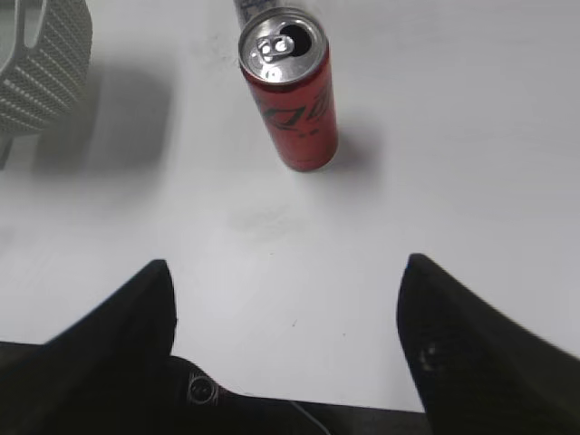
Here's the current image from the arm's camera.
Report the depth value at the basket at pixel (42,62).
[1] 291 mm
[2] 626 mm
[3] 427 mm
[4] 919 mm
[1] 291 mm
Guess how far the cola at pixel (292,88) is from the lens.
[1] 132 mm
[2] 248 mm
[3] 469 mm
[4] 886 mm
[2] 248 mm
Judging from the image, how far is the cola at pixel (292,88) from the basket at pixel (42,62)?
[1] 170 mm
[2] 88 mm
[1] 170 mm
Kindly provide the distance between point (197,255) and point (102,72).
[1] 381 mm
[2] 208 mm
[2] 208 mm
